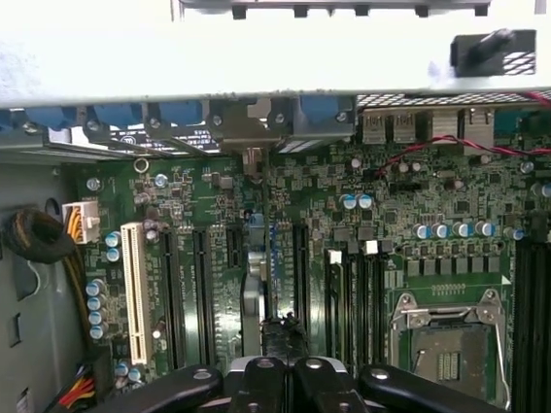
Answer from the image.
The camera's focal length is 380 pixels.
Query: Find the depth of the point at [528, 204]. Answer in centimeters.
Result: 25 centimeters
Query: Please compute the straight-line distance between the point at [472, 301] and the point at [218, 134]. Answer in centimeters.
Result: 21 centimeters
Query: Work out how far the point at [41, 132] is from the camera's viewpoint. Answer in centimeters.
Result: 12 centimeters
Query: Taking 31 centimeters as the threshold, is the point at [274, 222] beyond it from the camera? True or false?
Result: false
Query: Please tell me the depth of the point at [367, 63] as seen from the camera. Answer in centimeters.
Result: 9 centimeters
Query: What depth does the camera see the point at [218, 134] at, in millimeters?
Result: 127 millimeters
